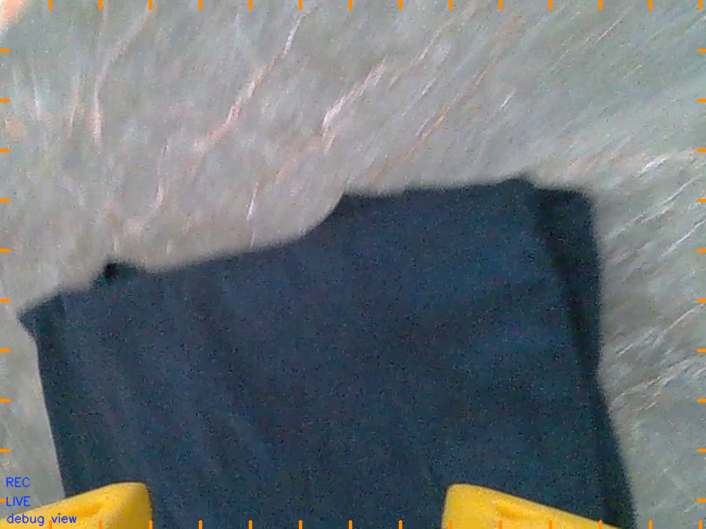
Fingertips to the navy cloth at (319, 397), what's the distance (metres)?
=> 0.107 m
